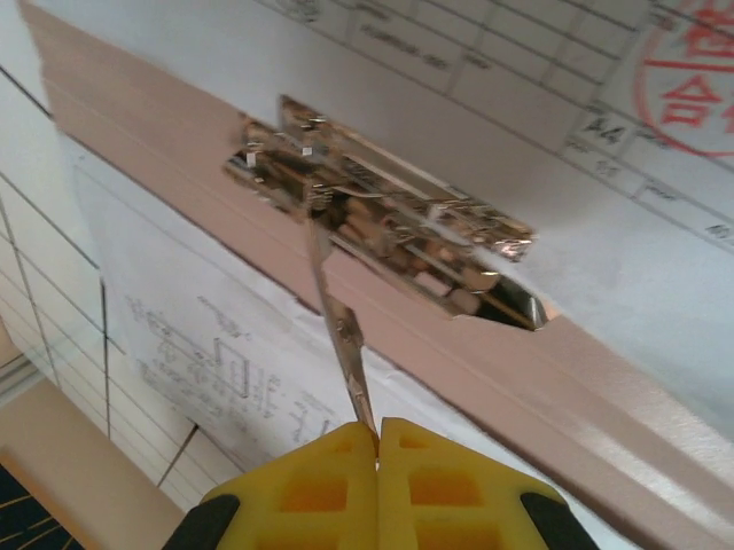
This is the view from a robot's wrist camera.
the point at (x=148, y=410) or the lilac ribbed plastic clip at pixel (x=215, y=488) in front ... No lilac ribbed plastic clip in view.
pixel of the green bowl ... Green bowl not visible.
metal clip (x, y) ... (x=396, y=236)
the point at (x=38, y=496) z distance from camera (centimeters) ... 65.0
